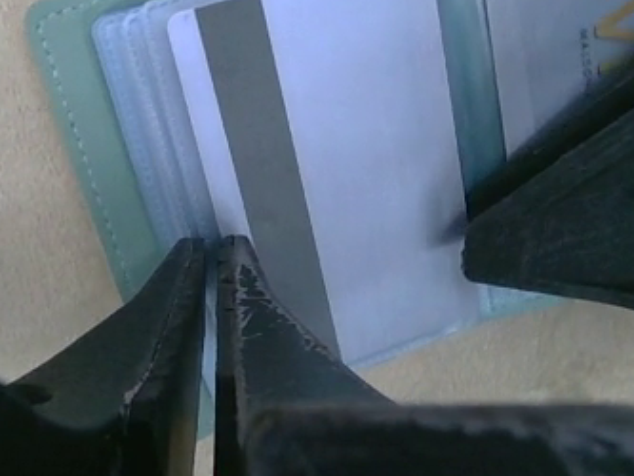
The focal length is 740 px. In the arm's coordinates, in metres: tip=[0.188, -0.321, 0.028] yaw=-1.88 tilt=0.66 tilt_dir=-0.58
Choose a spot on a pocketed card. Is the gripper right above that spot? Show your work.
Pocketed card: at (313, 77)
Going straight down, the gripper lands at: (204, 236)
Error right in the image ≈ 0.023 m
Error up in the image ≈ 0.034 m
Image right, in the arm's axes = (cos(yaw), sin(yaw)) = (cos(-1.88), sin(-1.88)) = (-0.304, -0.953)
Image up, in the arm's axes = (-sin(yaw), cos(yaw)) = (0.953, -0.304)
Move = error right × image right + error up × image up = 0.023 × (-0.304, -0.953) + 0.034 × (0.953, -0.304) = (0.025, -0.032) m
Goal = tip + move = (0.188, -0.321) + (0.025, -0.032) = (0.213, -0.353) m
Distance to move = √(0.025² + (-0.032)²) = 0.041 m
Lined up (within 0.02 m)? 0.041 ≥ 0.02, so no
